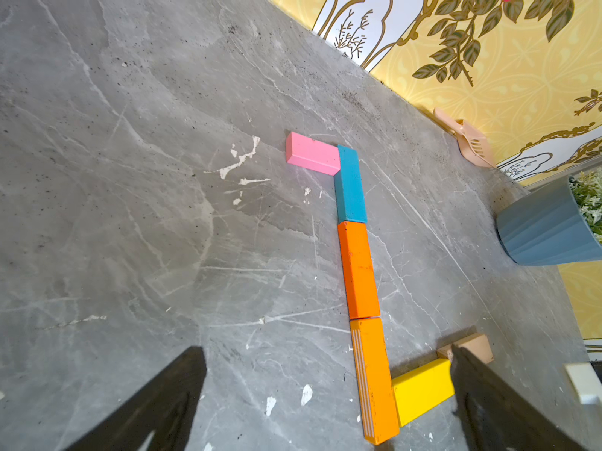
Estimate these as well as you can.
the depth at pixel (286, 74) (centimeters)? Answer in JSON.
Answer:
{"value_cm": 30.8}
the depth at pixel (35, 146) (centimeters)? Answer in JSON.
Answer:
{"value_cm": 17.3}
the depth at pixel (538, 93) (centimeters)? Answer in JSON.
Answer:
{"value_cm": 43.7}
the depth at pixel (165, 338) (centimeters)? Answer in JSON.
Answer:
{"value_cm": 17.1}
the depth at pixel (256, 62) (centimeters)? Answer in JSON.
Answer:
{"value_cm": 28.9}
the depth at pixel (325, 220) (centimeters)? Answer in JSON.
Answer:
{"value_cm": 26.4}
